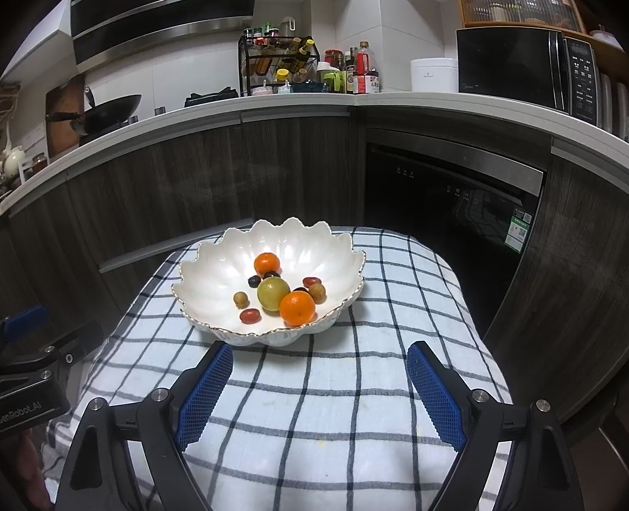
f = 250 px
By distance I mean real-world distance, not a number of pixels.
measured distance point (x=283, y=73) to point (x=239, y=167):
53.0 cm
point (x=283, y=73) camera distance:
84.1 cm
point (x=239, y=167) z-depth:
69.8 cm
